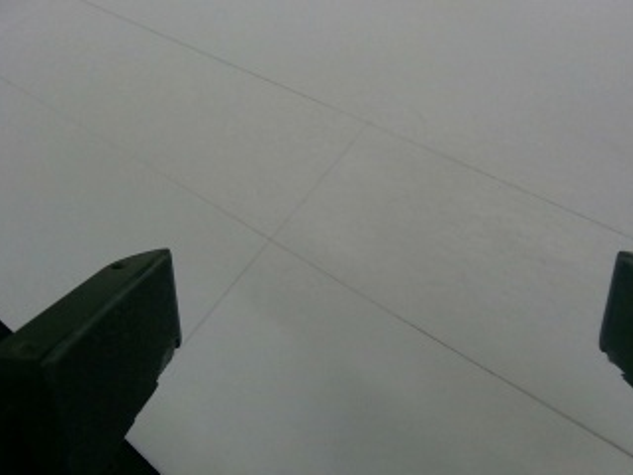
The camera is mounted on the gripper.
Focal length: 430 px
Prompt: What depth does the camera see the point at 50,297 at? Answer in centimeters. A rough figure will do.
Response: 23 centimeters

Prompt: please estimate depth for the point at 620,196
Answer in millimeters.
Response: 206 millimeters

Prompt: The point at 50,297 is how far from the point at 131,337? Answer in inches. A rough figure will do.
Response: 7 inches

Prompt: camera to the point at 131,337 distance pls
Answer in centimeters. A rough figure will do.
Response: 8 centimeters

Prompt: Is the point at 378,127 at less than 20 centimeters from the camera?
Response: No

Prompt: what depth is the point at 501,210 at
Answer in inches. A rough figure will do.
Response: 8 inches

